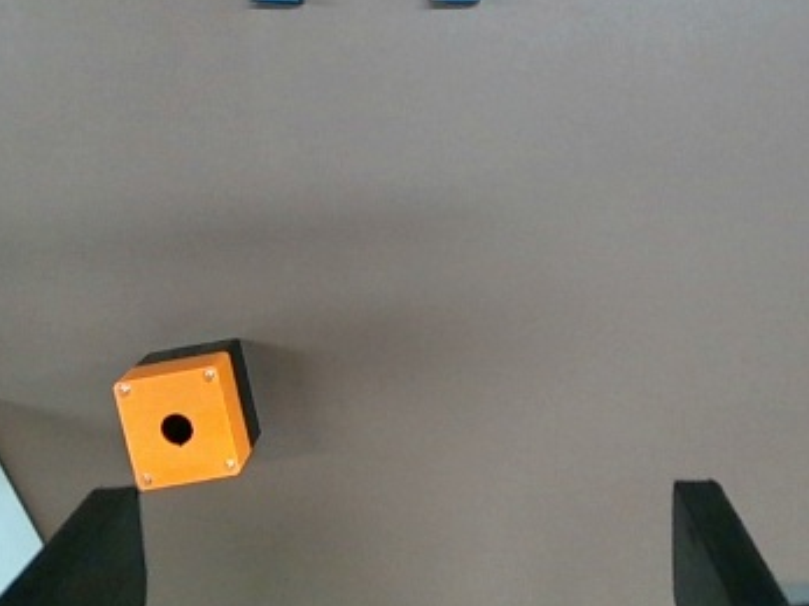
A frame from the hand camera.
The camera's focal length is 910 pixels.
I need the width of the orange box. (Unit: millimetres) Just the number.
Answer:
86
